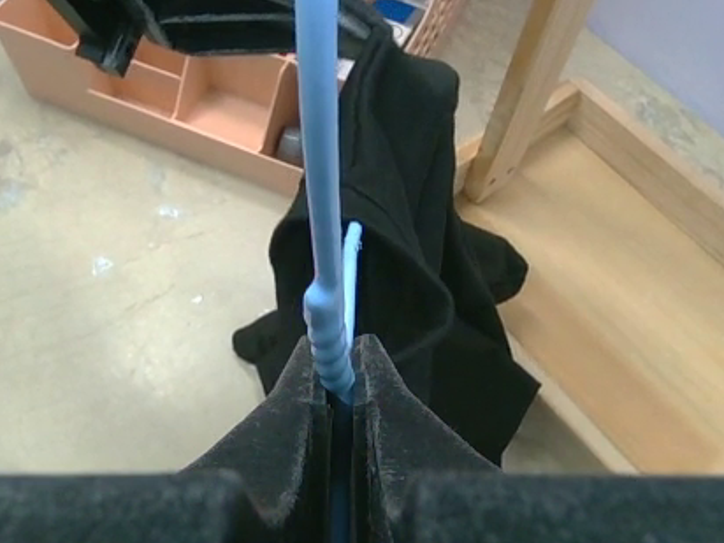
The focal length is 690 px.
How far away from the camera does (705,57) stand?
62.0 centimetres

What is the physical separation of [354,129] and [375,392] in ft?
0.437

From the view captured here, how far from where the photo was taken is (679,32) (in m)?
0.628

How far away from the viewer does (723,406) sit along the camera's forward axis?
1.658 feet

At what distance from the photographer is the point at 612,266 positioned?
56.0 centimetres

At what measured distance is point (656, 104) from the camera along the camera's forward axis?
65.6 centimetres

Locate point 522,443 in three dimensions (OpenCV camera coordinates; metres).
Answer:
(0.113, 0.122, 0.490)

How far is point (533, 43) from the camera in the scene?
17.12 inches

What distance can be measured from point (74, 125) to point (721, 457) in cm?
58.5

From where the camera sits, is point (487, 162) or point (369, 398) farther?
point (487, 162)

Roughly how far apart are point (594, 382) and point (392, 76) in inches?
13.74

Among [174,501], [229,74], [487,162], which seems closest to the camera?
[174,501]

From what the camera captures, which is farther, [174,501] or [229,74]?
[229,74]

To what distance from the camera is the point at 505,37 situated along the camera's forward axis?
0.690 m

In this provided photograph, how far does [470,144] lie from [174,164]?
0.824 ft

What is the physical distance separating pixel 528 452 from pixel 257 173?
0.997ft

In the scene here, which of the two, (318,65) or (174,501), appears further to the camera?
(318,65)

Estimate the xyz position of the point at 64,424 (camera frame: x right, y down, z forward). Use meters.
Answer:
(-0.211, 0.108, 0.480)

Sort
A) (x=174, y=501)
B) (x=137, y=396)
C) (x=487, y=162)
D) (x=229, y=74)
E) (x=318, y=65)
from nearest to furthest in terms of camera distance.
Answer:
1. (x=174, y=501)
2. (x=318, y=65)
3. (x=137, y=396)
4. (x=487, y=162)
5. (x=229, y=74)

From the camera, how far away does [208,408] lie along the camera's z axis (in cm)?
49.1

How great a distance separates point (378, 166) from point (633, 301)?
388mm

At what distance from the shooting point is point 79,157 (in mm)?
592

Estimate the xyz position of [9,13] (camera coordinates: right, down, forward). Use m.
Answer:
(-0.293, -0.215, 0.561)
